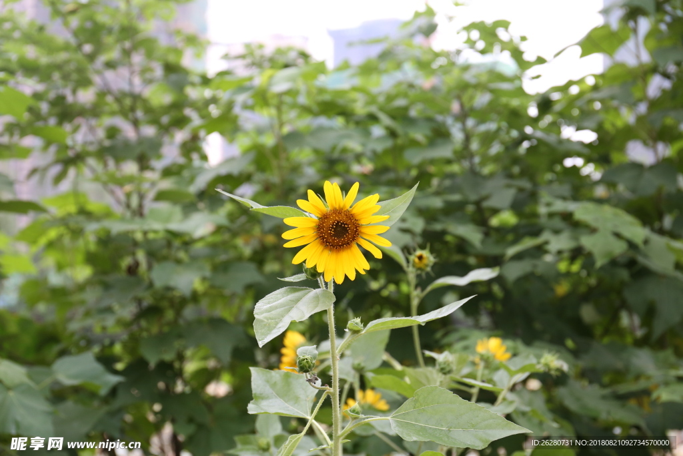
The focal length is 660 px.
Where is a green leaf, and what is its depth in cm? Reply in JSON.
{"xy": [449, 420], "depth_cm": 54.2}
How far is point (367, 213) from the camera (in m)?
0.56
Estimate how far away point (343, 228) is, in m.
0.56
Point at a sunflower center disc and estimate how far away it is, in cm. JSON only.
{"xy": [338, 229], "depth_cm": 56.4}
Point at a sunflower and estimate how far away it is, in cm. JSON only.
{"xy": [337, 232], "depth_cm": 56.3}
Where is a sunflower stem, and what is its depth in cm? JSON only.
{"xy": [414, 314], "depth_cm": 74.5}
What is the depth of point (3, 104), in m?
1.05
